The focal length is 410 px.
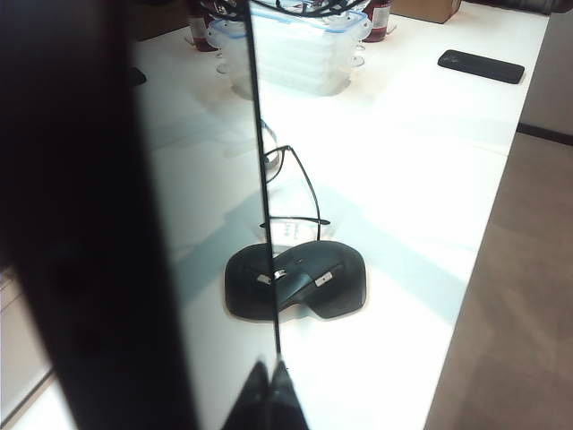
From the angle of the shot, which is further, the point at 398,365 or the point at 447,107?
the point at 447,107

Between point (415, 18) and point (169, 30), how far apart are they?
2.104 feet

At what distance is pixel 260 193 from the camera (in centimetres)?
51.3

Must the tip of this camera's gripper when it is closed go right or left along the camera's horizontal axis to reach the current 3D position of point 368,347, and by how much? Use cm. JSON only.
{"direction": "right", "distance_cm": 7.6}

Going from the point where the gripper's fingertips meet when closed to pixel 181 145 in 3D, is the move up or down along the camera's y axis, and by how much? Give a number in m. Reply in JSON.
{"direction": "up", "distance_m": 0.137}

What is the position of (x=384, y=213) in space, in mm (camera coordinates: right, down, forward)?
(112, -3, 503)

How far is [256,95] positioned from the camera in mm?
719

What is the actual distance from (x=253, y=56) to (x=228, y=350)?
0.574m

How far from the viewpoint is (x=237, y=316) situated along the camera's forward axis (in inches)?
14.80

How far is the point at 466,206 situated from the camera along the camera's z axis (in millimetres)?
520

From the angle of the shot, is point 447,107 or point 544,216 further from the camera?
point 544,216

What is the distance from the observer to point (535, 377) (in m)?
1.119

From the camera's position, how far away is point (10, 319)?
0.366 metres

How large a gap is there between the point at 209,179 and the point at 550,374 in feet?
3.699

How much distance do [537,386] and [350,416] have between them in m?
1.036

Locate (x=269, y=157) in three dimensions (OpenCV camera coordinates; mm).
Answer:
(-35, -84, 579)

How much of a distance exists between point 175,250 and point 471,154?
0.450m

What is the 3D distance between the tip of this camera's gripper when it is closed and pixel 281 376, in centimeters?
26.5

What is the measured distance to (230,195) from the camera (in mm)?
494

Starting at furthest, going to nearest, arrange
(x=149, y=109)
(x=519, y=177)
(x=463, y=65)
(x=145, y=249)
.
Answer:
(x=519, y=177) > (x=463, y=65) > (x=149, y=109) > (x=145, y=249)

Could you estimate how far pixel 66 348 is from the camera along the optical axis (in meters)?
0.350

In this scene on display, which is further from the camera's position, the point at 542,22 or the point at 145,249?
the point at 542,22

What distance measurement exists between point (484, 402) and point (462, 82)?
808 mm

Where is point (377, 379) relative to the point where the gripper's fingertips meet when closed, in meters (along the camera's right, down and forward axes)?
(0.079, 0.100, 0.249)

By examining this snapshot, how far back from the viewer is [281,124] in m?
0.653

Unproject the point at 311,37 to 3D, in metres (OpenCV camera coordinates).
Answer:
(0.028, -0.295, 0.672)

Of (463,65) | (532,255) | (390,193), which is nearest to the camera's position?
(390,193)
